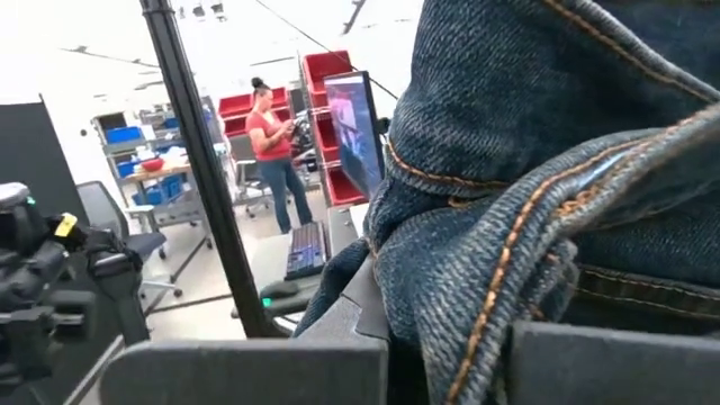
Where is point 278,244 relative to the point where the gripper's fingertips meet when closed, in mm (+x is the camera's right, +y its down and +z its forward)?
(-362, 149, 1409)

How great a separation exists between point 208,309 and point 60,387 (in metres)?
0.993

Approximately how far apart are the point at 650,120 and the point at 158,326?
129.21 inches

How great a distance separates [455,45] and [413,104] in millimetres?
17

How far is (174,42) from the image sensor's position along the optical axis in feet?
1.787

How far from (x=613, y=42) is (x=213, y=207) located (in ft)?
2.109

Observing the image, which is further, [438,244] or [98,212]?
[98,212]

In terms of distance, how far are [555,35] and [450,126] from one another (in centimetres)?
3.3

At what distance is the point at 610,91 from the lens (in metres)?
0.094

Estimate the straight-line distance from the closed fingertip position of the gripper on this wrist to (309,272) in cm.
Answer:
114.8

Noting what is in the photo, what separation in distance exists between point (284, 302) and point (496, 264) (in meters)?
1.098

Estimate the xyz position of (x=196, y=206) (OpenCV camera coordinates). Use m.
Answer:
(-1.963, 0.023, 4.281)

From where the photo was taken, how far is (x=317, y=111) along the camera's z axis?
7.080 feet

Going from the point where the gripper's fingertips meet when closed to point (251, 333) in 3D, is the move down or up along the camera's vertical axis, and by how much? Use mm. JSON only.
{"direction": "down", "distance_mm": 236}

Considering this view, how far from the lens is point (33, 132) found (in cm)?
226.0

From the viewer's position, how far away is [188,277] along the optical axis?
343.5cm

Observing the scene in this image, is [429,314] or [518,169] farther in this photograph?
[518,169]

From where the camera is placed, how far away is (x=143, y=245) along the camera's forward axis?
3136 millimetres

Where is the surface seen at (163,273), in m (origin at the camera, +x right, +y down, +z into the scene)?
(-1.947, 0.678, 3.542)

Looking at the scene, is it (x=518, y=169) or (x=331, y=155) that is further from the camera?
(x=331, y=155)

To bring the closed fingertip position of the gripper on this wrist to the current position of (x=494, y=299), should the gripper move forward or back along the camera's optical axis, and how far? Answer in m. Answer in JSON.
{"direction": "back", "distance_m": 0.044}

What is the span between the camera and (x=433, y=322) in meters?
0.067

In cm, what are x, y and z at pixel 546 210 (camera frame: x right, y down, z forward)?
(3.6, 0.1, 7.2)

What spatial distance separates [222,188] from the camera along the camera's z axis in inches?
25.21

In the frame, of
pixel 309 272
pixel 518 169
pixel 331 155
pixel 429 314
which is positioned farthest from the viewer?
pixel 331 155

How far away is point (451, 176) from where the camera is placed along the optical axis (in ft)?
0.294

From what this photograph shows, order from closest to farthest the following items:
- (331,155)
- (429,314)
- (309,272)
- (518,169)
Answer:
(429,314), (518,169), (309,272), (331,155)
